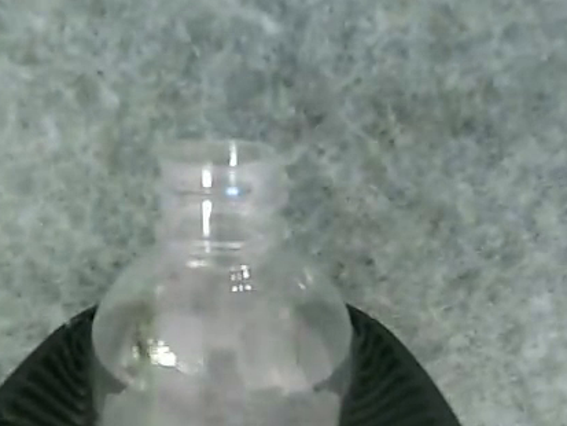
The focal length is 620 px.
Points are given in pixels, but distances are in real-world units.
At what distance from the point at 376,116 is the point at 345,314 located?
0.036 m

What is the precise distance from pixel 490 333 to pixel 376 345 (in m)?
0.031

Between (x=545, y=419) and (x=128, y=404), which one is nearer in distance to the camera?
(x=128, y=404)

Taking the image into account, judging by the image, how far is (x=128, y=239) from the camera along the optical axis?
0.111 metres

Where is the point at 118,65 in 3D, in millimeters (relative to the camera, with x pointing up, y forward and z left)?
(25, 103, 28)

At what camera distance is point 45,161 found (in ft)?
0.350

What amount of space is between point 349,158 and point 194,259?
3.3 centimetres

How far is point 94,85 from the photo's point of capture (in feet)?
0.340

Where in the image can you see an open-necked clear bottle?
(217, 293)

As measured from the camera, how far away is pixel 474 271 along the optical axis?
0.403 ft

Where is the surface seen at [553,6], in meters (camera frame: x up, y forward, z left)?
(0.035, 0.107, -0.046)

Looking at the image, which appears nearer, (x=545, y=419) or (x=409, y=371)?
(x=409, y=371)

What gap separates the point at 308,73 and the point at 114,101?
0.033m

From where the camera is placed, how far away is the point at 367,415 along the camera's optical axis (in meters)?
0.095

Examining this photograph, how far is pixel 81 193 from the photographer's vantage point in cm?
10.9

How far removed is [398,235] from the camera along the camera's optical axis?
0.118 meters

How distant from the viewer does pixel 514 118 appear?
113mm
